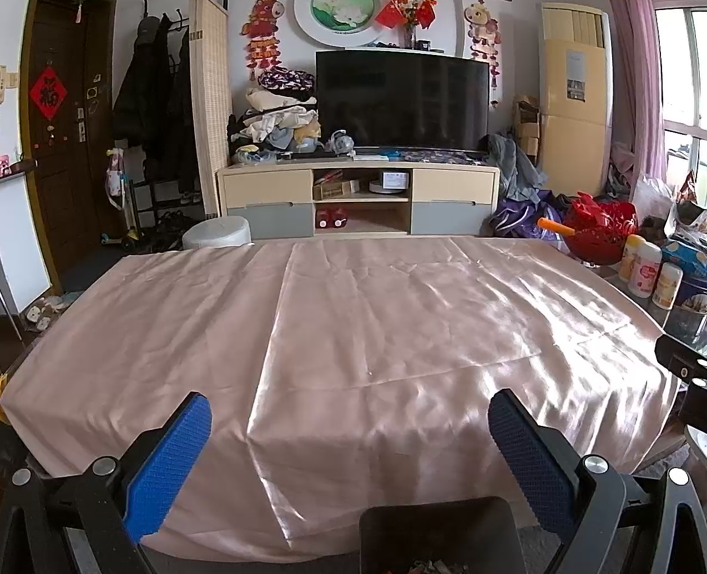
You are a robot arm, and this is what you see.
Check if the pink tablecloth at pixel (352, 318) is closer to camera than point (244, 368). If something is missing from the image, reply can't see it.
Answer: No.
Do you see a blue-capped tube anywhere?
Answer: No.
How much distance separates the camera from point (367, 113)?
Answer: Approx. 183.6 cm.
Can the camera see the grey bin right now?
Answer: Yes.
